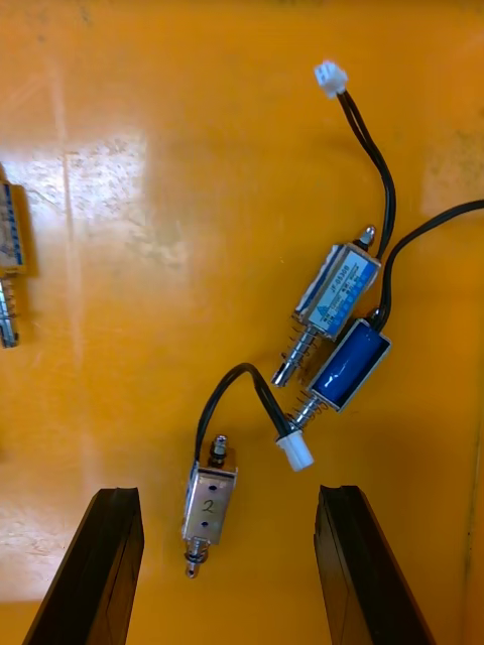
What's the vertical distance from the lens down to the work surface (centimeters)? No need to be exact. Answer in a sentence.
The lens's height over the work surface is 14 centimetres.

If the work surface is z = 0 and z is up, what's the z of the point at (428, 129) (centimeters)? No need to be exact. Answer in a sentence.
Relative to the work surface, the height of the point at (428, 129) is 0 centimetres.

